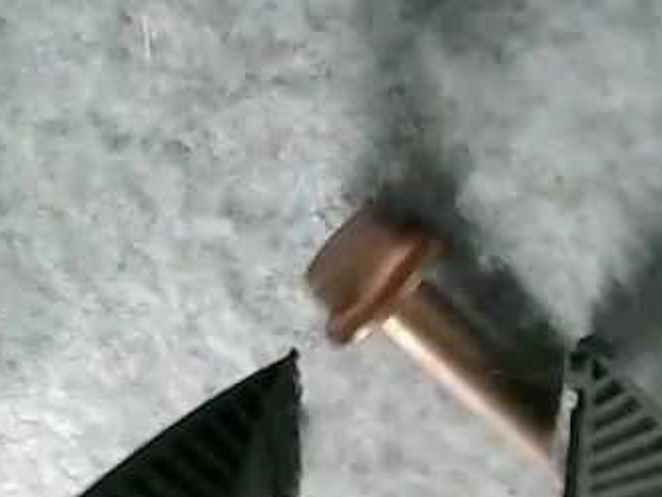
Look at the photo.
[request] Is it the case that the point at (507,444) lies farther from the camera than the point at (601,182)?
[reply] Yes.
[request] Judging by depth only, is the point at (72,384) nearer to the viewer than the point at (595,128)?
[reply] No.
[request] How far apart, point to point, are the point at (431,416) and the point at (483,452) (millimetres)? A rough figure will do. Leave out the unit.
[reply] 11
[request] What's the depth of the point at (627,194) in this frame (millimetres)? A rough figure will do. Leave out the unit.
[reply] 121
